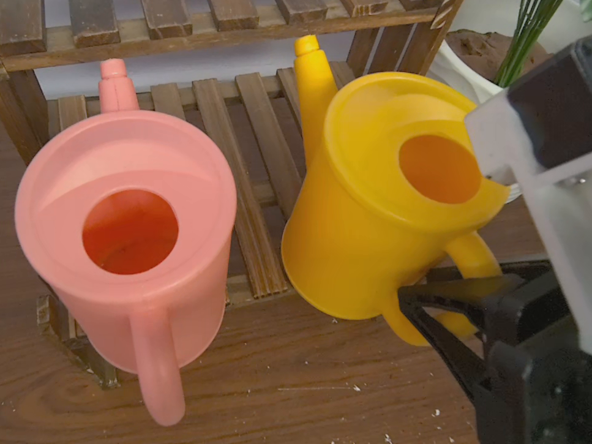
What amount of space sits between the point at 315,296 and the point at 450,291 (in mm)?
93

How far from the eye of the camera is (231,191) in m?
0.19

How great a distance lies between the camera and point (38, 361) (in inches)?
15.00

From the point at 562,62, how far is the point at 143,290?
16.3 centimetres

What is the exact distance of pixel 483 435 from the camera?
0.18 metres

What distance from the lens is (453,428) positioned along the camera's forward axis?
0.44 m

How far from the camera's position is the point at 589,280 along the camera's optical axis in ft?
0.52

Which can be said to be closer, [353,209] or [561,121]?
[561,121]

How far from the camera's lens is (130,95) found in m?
0.23

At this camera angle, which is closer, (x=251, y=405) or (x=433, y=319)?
(x=433, y=319)

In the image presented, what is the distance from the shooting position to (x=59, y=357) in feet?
1.27

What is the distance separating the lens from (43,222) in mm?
165

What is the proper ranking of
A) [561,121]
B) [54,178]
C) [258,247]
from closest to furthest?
[561,121] → [54,178] → [258,247]

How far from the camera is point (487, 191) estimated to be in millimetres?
217

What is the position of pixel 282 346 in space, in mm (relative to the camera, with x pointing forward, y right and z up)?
(445, -18, -125)

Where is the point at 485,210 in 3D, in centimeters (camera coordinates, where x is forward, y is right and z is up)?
(21.2, 8.7, 0.5)

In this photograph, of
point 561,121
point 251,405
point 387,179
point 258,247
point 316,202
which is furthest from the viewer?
point 251,405

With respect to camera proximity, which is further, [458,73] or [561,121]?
[458,73]

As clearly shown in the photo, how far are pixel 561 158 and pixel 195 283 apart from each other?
0.14 metres

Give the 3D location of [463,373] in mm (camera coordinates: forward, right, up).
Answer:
(222, 81, -71)

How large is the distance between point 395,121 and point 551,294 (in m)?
0.10

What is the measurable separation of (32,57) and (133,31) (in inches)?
2.28

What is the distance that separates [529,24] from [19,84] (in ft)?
1.49
